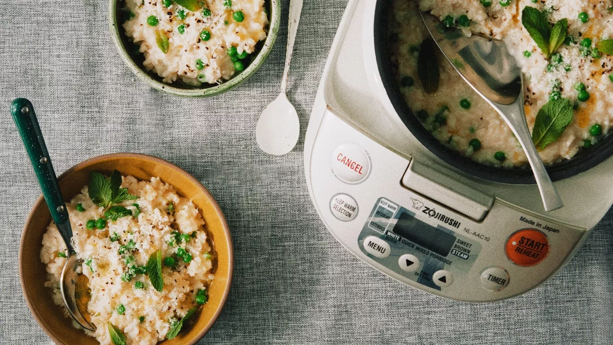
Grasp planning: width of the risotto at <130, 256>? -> The risotto at <130, 256>: about 15.9 cm.
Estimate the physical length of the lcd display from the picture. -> I'd put the lcd display at 4.7 cm.
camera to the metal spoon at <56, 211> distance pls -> 55.0 cm, roughly.
